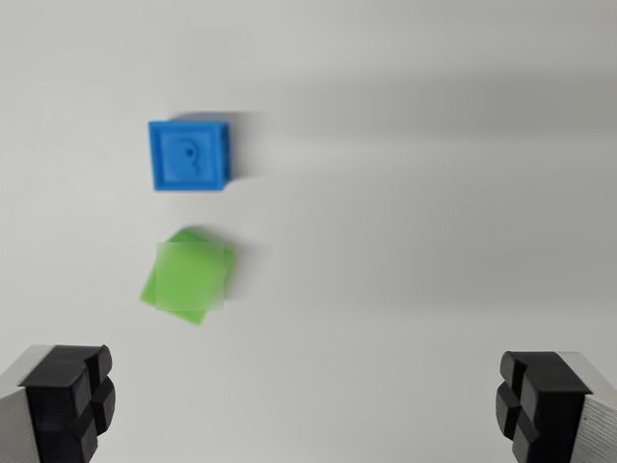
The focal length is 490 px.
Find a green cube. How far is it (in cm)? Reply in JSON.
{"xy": [189, 275], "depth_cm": 40.2}
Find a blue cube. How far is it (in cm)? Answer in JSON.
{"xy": [190, 155], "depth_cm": 38.2}
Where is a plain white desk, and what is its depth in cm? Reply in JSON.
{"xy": [434, 241], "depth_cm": 45.3}
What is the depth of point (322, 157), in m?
0.434
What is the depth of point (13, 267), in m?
0.450
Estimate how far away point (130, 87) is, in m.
0.418
